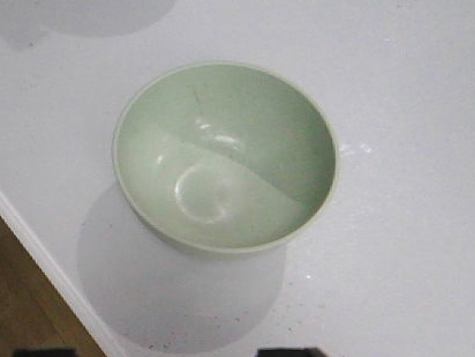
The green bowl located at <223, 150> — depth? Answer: 15.3 in.
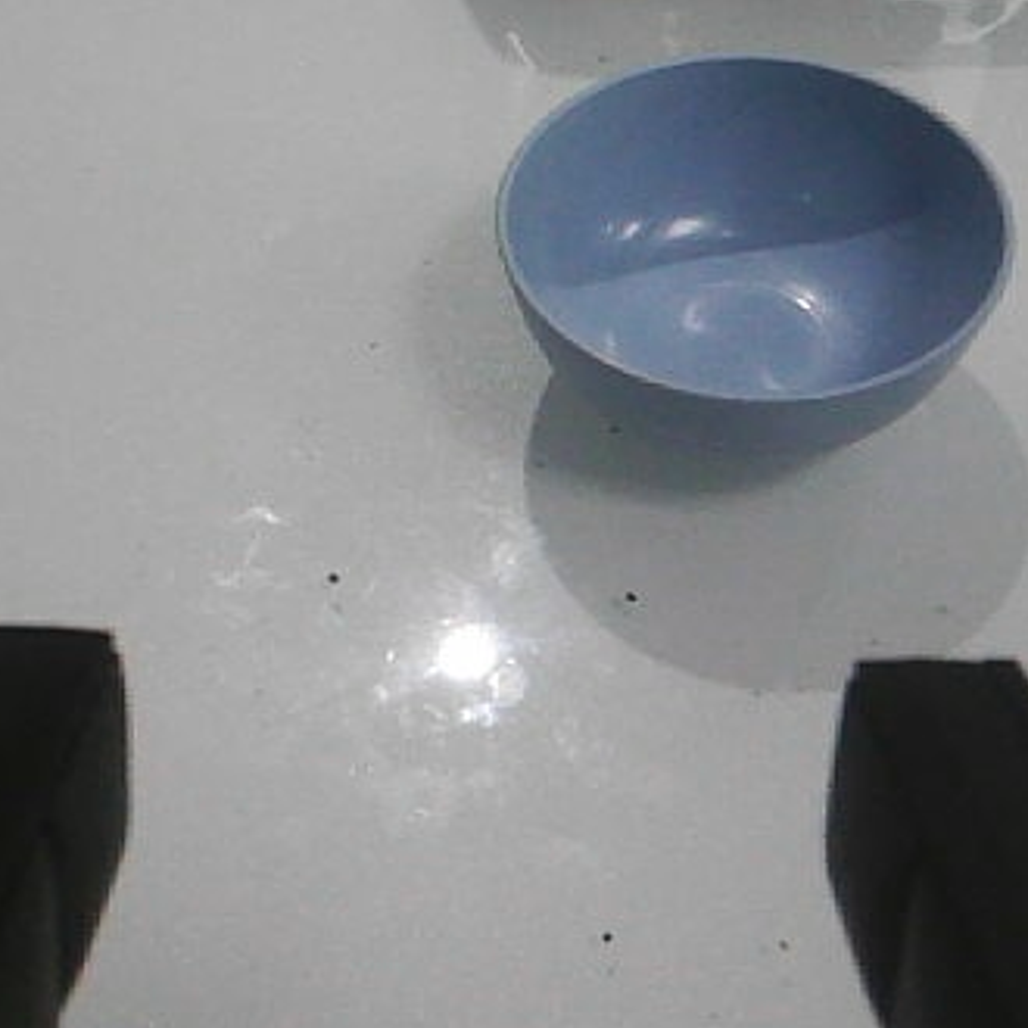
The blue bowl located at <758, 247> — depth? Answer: 18.3 in.
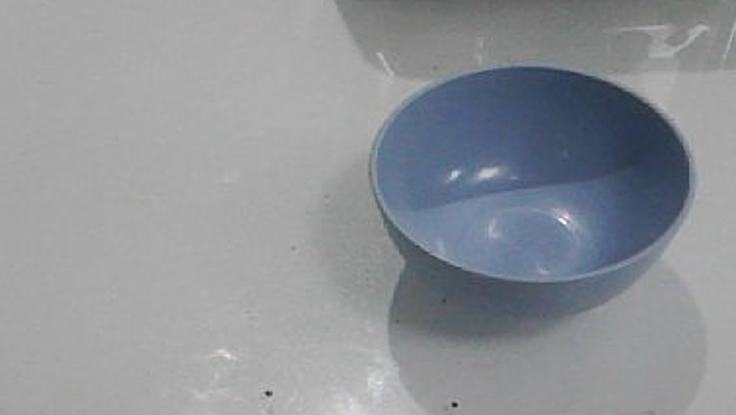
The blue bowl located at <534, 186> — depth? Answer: 18.1 in.
